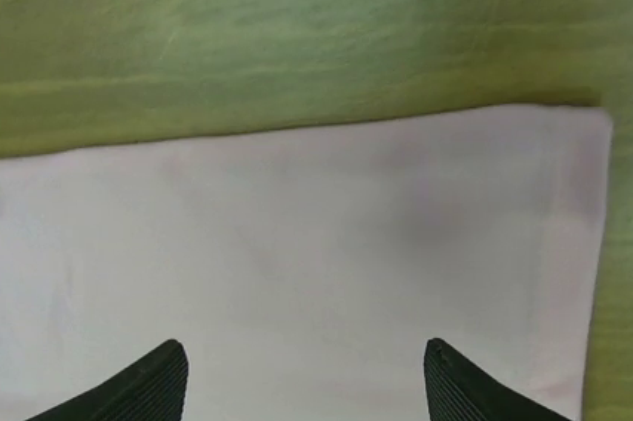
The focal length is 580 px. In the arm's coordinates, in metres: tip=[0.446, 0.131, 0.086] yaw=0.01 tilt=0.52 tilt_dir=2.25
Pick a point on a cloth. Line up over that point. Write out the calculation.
Cloth: pixel (294, 229)
Spot straight below the gripper: (372, 250)
Gap right in the picture ≈ -0.029 m
Gap up in the picture ≈ 0.004 m
Picture right, in the arm's axes = (cos(yaw), sin(yaw)) = (cos(0.01), sin(0.01)) = (1.000, 0.010)
Picture up, in the arm's axes = (-sin(yaw), cos(yaw)) = (-0.010, 1.000)
Move = gap right · picture right + gap up · picture up = -0.029 · (1.000, 0.010) + 0.004 · (-0.010, 1.000) = (-0.029, 0.004) m
Goal = tip + move = (0.446, 0.131) + (-0.029, 0.004) = (0.417, 0.135) m
Distance to move = √((-0.029)² + 0.004²) = 0.029 m
Lined up already (within 0.02 m)? 0.029 ≥ 0.02, so no
